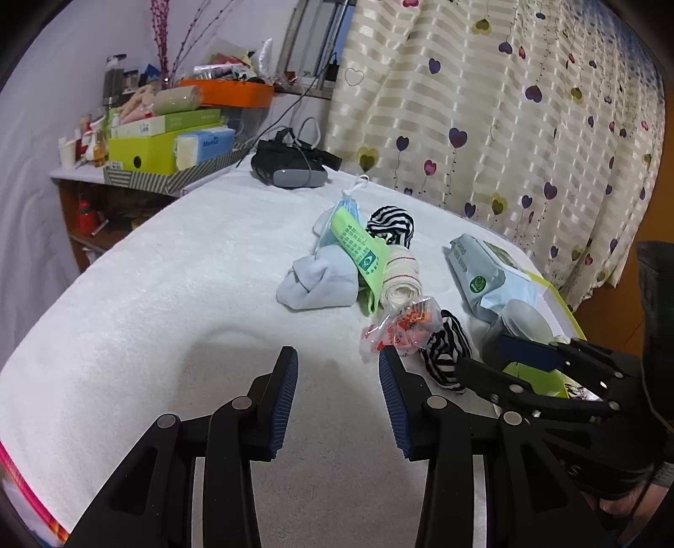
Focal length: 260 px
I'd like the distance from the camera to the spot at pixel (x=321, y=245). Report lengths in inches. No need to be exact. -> 11
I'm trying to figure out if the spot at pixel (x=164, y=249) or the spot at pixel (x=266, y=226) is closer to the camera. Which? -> spot at pixel (x=164, y=249)
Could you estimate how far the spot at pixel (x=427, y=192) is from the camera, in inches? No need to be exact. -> 30
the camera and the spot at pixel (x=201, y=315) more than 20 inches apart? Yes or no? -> No.
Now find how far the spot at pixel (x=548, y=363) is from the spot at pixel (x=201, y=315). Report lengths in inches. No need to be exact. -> 11
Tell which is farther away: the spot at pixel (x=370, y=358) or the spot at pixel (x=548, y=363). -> spot at pixel (x=370, y=358)
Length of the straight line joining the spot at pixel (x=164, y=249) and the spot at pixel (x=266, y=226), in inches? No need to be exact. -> 5
